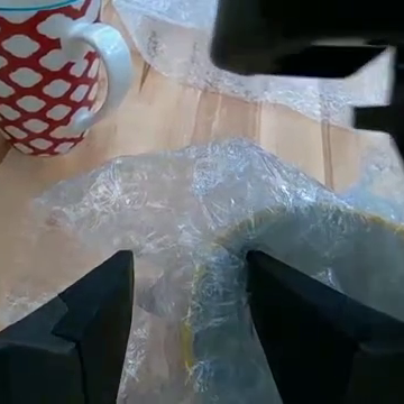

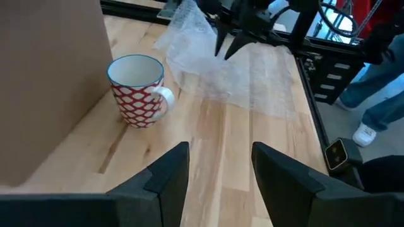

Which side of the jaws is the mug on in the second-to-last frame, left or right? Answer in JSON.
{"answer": "left"}

